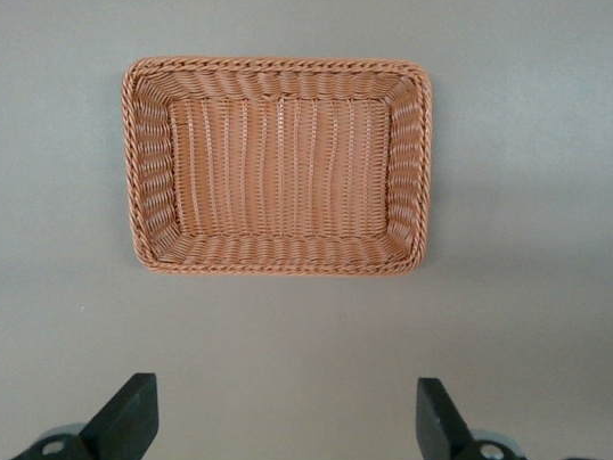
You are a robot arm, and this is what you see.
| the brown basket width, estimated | 24.0 centimeters |
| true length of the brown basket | 34.2 centimeters |
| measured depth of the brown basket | 56.0 centimeters |
